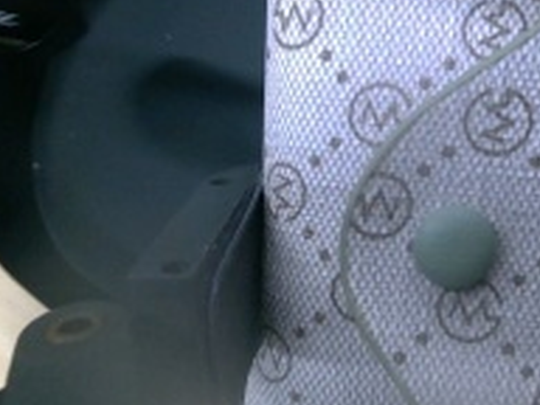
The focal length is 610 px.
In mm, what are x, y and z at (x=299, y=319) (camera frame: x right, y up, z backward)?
(4, -14, -76)

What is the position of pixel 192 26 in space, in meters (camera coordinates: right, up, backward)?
(-0.028, 0.067, -0.239)

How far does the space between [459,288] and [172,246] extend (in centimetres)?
3.3

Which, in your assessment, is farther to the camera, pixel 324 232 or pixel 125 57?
pixel 125 57

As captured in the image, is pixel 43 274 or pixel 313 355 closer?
pixel 313 355

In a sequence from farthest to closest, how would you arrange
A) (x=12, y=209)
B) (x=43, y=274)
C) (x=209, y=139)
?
(x=12, y=209)
(x=43, y=274)
(x=209, y=139)

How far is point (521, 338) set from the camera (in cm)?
6.7

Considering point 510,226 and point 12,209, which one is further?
point 12,209

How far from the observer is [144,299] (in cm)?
6.8

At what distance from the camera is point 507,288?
0.066 metres

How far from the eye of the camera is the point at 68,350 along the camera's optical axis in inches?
2.61

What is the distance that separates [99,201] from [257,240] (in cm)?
18.6

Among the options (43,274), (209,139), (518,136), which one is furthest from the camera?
(43,274)

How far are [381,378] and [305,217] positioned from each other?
21 millimetres

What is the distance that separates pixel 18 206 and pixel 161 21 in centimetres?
9.5

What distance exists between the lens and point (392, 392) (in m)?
0.072

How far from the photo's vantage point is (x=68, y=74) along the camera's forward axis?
28.4 cm

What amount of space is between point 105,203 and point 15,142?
0.056m

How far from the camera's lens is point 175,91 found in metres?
0.239

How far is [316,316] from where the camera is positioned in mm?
75

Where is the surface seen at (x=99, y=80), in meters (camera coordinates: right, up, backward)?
(-0.069, 0.051, -0.270)

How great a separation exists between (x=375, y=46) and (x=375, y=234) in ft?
0.070

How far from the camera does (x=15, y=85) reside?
281 millimetres
